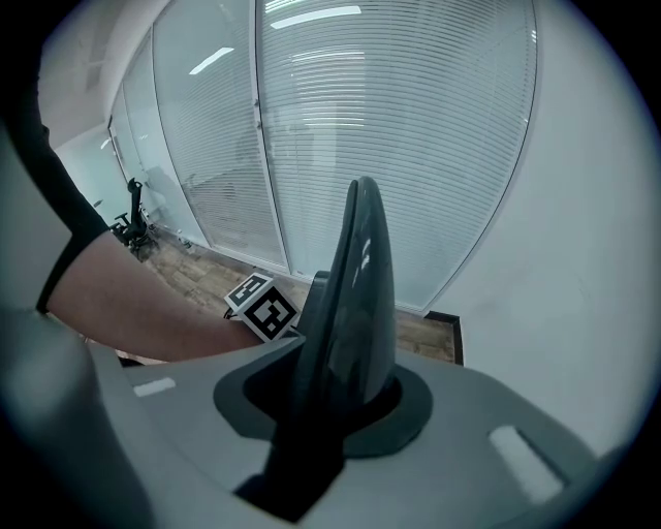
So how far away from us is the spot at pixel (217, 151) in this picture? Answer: approx. 74.4 centimeters
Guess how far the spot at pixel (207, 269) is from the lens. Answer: approx. 139.3 centimeters
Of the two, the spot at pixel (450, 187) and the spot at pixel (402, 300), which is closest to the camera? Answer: the spot at pixel (450, 187)
